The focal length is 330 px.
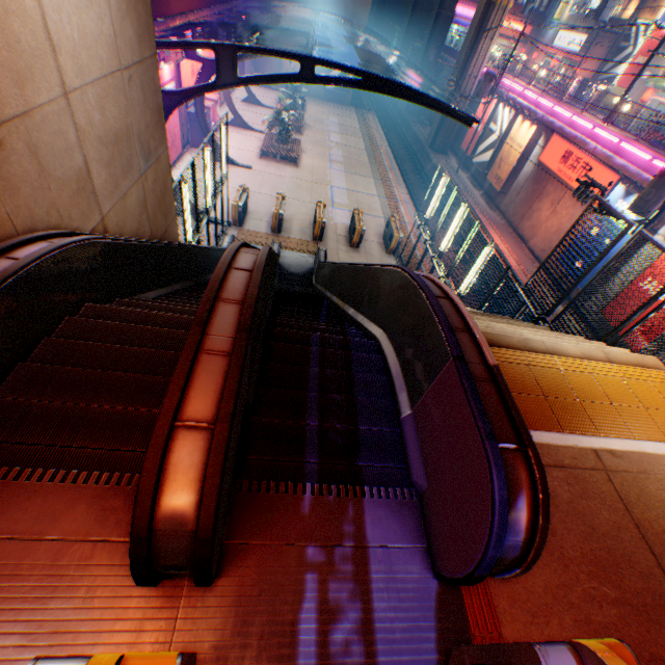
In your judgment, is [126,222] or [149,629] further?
[126,222]

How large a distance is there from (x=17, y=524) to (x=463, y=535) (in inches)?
113

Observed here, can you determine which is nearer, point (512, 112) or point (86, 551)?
point (86, 551)

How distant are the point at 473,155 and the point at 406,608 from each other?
35.1 meters

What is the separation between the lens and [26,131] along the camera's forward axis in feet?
10.6

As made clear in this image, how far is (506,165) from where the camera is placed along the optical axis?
23.9 m

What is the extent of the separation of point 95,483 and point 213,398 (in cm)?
122

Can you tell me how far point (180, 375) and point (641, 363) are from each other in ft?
20.5

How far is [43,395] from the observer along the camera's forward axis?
2719 millimetres

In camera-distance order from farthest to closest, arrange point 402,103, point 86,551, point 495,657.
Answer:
point 402,103 > point 86,551 > point 495,657

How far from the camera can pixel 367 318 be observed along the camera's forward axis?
17.0 feet

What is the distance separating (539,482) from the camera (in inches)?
81.8

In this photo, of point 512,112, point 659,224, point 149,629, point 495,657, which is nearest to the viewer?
point 495,657

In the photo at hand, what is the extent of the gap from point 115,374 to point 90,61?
3970mm

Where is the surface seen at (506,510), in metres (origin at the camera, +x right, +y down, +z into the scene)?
(1.02, 1.05, 1.95)

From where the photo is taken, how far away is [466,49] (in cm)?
2811

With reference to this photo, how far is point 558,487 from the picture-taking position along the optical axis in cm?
319

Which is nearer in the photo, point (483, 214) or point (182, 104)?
point (182, 104)

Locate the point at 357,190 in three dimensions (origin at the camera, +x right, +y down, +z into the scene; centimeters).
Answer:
(172, -960, 2252)

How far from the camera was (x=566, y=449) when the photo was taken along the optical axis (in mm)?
3529

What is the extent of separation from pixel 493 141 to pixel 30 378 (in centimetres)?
3161

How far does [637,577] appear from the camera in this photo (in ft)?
9.11

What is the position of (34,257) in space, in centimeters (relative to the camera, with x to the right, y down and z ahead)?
(-261, -66, 291)
